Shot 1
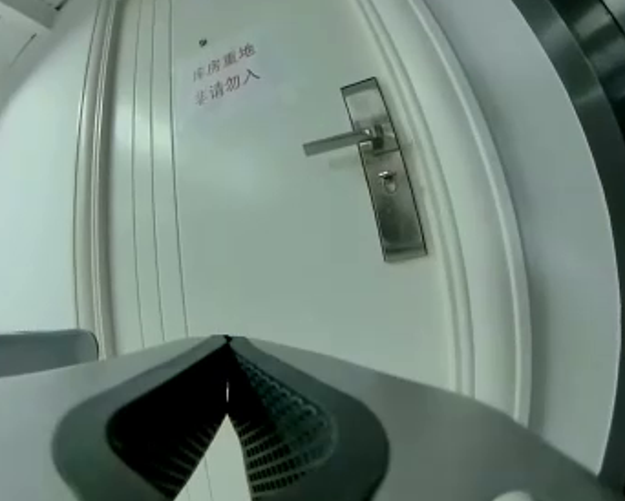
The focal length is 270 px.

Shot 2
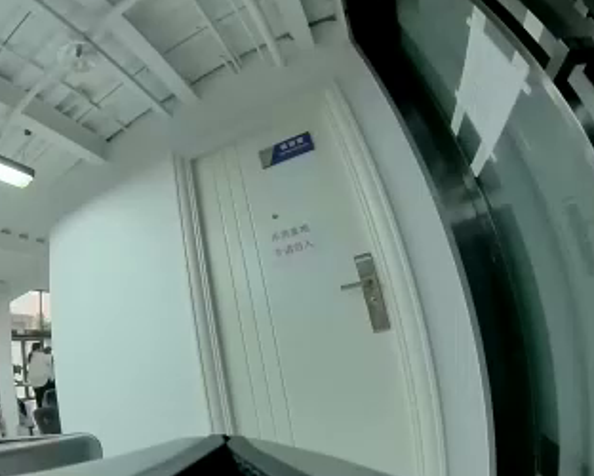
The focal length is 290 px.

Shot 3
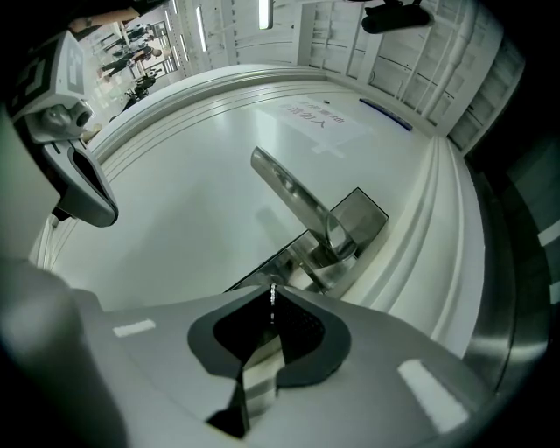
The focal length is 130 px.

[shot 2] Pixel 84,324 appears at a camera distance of 1614 mm.
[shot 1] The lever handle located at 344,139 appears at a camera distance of 437 mm.
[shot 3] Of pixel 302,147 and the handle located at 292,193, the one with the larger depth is pixel 302,147.
